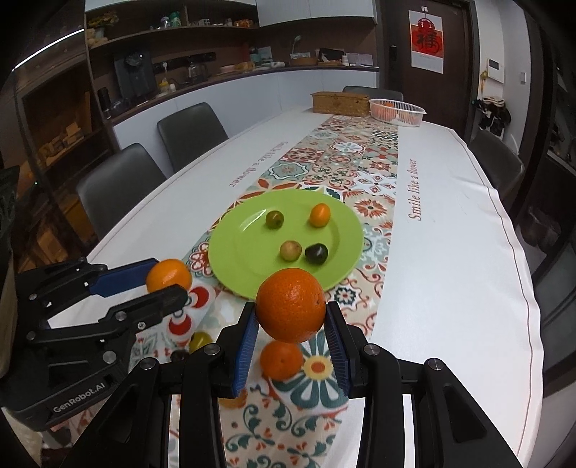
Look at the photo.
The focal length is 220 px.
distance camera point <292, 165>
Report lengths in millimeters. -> About 501 millimeters.
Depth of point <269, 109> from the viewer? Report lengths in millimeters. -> About 1625 millimeters.
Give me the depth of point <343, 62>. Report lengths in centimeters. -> About 140.4 centimeters.
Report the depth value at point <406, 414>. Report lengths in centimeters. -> About 14.7 centimeters.
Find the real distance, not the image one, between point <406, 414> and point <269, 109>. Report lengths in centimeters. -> About 201.8 centimeters.
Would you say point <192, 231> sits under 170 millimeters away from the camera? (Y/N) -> N.
